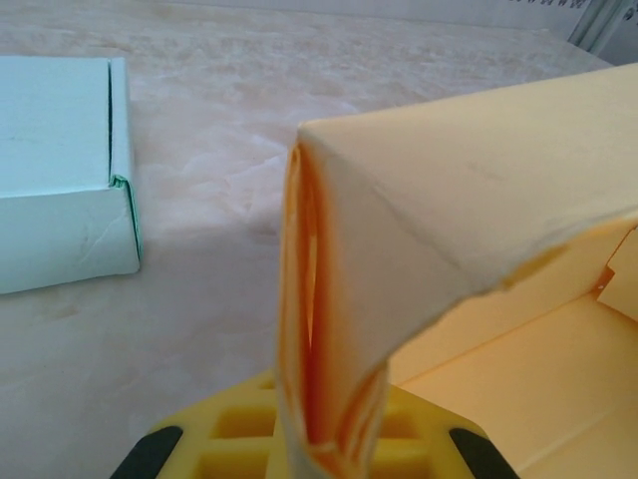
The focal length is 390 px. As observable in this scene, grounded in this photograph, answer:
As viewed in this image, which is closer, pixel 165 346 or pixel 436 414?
pixel 436 414

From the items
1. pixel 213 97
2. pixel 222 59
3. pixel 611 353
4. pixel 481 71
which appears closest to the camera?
pixel 611 353

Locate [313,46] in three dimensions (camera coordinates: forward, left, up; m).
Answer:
(0.365, -0.001, 0.183)

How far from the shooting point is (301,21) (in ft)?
1.35

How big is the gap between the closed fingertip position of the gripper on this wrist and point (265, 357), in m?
0.05

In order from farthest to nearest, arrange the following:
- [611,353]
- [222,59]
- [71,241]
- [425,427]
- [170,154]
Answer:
1. [222,59]
2. [170,154]
3. [611,353]
4. [71,241]
5. [425,427]

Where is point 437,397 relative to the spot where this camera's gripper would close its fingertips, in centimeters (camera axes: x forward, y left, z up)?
(4.1, -4.2, -1.9)

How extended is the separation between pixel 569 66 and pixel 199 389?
0.55 metres

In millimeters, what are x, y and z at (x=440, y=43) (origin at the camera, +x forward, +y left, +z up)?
(443, -145, 227)

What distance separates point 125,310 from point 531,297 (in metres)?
0.15

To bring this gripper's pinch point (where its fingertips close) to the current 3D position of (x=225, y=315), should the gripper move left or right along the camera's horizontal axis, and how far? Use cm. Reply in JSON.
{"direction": "left", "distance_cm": 3.4}

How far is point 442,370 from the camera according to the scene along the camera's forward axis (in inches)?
5.61

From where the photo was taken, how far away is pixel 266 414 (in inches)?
2.79

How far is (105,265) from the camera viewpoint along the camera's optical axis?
0.15 metres

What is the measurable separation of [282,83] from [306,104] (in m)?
0.03

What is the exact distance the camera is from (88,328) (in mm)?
136

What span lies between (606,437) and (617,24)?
67.3cm

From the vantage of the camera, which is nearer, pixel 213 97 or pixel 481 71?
pixel 213 97

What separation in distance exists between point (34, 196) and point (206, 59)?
0.23 meters

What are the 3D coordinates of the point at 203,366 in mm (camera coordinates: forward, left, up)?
(134, 37, -42)

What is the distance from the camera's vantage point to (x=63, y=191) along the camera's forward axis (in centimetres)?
12.2

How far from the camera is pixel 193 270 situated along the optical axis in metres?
0.16

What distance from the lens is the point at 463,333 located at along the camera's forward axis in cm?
13.8

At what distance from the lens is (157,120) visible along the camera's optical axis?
0.23 meters

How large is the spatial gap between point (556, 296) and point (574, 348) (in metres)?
0.02

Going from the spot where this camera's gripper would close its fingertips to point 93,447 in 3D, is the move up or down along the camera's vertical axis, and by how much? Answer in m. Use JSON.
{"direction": "down", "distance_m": 0.025}
